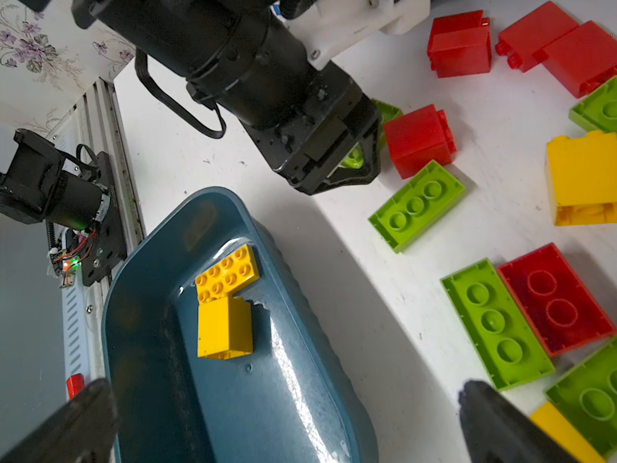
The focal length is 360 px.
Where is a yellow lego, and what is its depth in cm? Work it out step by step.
Pixel: (586, 167)
Edge pixels: (581, 138), (595, 223)
Size in the image = sqrt((595 - 581)**2 + (223 - 138)**2) = 86 px
Actual size ~ 4.8 cm
Distance = focal length * actual size / size in the image = 360 * 4.8 / 86 = 20.1 cm
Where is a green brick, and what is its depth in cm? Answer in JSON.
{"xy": [515, 359], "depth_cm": 19.8}
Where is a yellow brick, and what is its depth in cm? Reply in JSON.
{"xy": [232, 273], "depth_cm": 32.3}
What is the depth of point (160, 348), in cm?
32.9
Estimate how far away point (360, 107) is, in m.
0.212
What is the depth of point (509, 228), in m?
0.232
